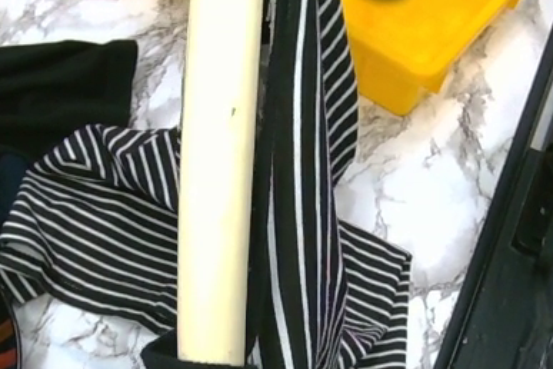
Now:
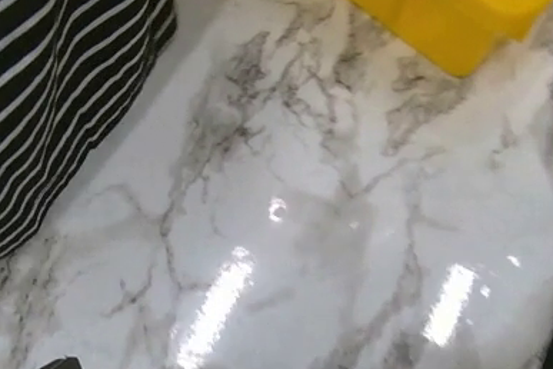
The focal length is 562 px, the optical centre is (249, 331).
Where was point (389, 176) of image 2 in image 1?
[362, 174]
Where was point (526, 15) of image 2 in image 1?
[432, 74]
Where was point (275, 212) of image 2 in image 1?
hidden
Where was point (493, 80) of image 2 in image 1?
[423, 117]
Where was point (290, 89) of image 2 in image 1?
hidden
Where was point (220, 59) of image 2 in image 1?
hidden
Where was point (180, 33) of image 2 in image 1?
hidden
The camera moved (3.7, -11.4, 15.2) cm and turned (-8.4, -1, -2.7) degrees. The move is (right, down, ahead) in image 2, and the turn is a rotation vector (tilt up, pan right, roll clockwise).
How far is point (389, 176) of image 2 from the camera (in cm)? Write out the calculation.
Match in image 1: (362, 174)
Lens distortion: small
Without the rotation = (362, 174) rotated by (8.4, 1, 2.7) degrees = (388, 86)
Shift in y = 86 - 176 = -90 px
Pixels from centre = 86 - 331 = -245 px
Depth = (focal length * move down - pixels from centre * move ahead) / shift = (562 * (-11.4) - (-245) * 15.2) / (-90) = (-6406.8 - (-3724)) / (-90) = -2682.8 / (-90) = 29.8 cm
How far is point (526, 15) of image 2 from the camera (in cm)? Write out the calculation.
Match in image 1: (432, 74)
Lens distortion: small
Without the rotation = (432, 74) rotated by (8.4, 1, 2.7) degrees = (474, -25)
Shift in x = 474 - 526 = -52 px
Pixels from centre = 474 - 249 = 225 px
Depth = (focal length * move right - pixels from centre * move ahead) / shift = (562 * 3.7 - 225 * 15.2) / (-52) = (2079.4 - 3420) / (-52) = -1340.6 / (-52) = 25.8 cm
